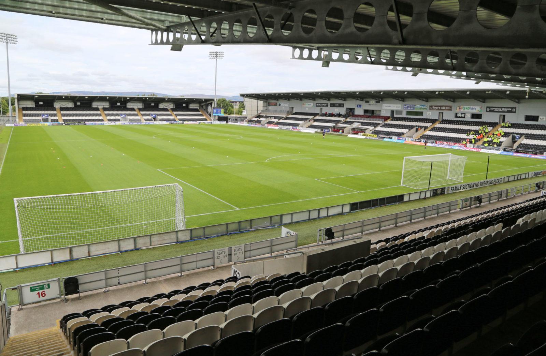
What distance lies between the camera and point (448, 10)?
31.2ft

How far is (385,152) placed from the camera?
4816 centimetres

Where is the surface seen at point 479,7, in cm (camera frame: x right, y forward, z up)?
(485, 866, 400)

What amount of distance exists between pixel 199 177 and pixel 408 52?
67.1 feet

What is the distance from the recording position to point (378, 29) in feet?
24.4

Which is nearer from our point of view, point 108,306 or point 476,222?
point 108,306

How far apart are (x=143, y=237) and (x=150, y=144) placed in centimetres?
3496

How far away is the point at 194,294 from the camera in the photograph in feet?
30.2

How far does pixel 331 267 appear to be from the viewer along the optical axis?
31.7 feet

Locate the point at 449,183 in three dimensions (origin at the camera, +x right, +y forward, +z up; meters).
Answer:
(14.71, 30.66, -0.44)

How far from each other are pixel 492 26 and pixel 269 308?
10965 mm

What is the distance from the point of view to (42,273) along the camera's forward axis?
13.4 metres

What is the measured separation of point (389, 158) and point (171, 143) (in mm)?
28489

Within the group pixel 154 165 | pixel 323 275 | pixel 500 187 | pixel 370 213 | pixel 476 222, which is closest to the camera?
pixel 323 275

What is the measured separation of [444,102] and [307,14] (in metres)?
65.5

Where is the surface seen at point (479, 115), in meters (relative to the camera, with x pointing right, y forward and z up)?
(35.48, 63.41, 10.83)

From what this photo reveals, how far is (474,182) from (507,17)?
2239cm

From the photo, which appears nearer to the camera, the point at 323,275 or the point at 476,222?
the point at 323,275

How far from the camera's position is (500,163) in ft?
138

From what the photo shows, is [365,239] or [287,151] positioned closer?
[365,239]

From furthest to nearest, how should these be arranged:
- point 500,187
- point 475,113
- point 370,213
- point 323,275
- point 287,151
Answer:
1. point 475,113
2. point 287,151
3. point 500,187
4. point 370,213
5. point 323,275

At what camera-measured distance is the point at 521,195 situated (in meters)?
25.8

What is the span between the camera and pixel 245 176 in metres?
30.8
